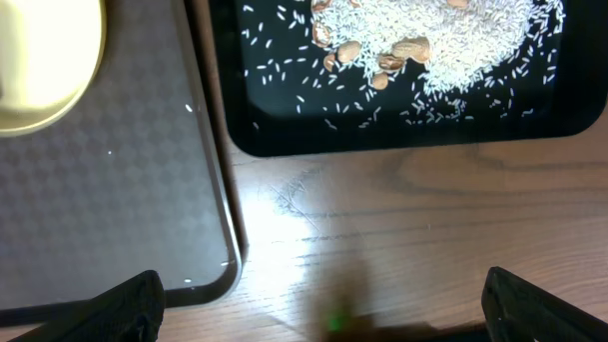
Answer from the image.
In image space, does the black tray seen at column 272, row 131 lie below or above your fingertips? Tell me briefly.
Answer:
The black tray seen at column 272, row 131 appears above the fingertips in the picture.
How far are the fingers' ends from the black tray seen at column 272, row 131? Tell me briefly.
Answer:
The black tray seen at column 272, row 131 is 0.193m away.
